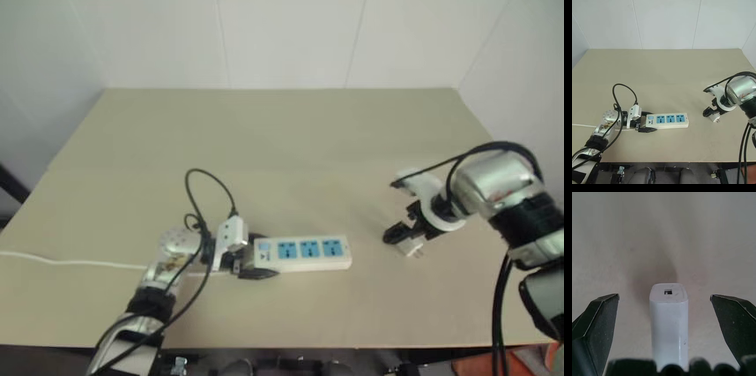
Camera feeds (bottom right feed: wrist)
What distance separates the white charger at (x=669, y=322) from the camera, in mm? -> 90 mm
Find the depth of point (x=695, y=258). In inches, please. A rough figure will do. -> 5 in
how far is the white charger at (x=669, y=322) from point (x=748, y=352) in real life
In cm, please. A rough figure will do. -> 4 cm
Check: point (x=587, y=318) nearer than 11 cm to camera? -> yes
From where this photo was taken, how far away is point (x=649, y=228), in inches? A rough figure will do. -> 5 in
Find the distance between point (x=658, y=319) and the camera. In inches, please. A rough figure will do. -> 4 in
